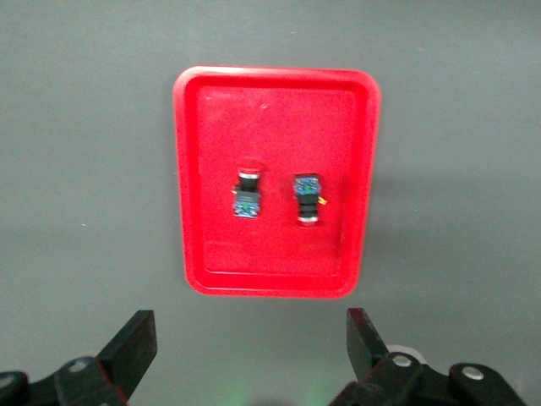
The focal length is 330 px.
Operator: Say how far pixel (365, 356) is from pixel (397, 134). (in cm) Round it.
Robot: 40 cm
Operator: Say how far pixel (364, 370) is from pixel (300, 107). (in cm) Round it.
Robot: 38 cm
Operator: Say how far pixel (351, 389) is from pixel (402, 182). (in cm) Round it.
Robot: 44 cm
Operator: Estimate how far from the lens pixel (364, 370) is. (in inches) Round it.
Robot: 5 in
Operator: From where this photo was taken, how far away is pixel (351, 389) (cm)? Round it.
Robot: 9 cm
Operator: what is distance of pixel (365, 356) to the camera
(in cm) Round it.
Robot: 12 cm
